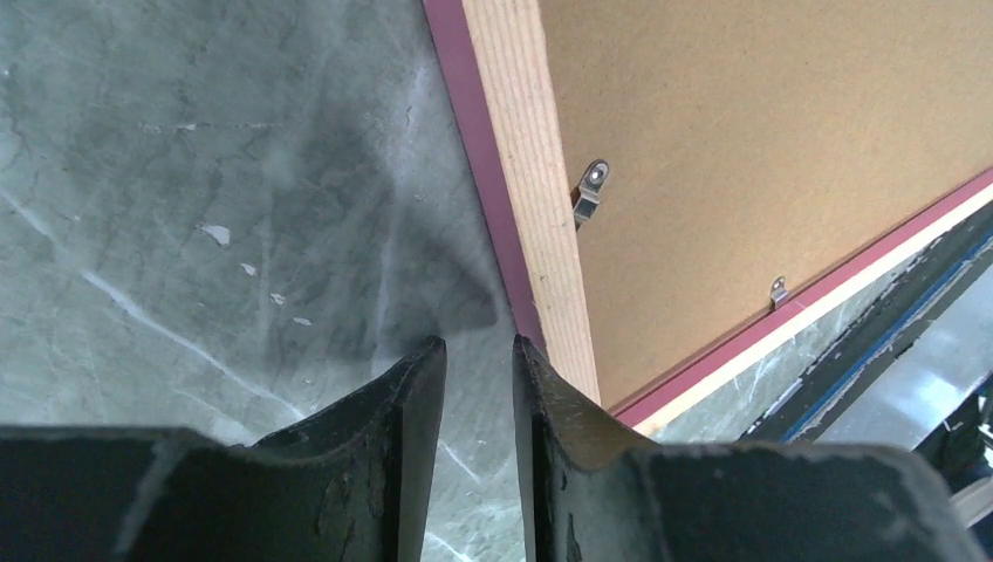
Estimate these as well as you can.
> How far is the brown backing board at column 783, row 120 laterally from where the fingertips are? [inches]
4.0 inches right.
> Left or right: which way must the jaws travel to line up with the small metal clip at column 776, row 293?
Right.
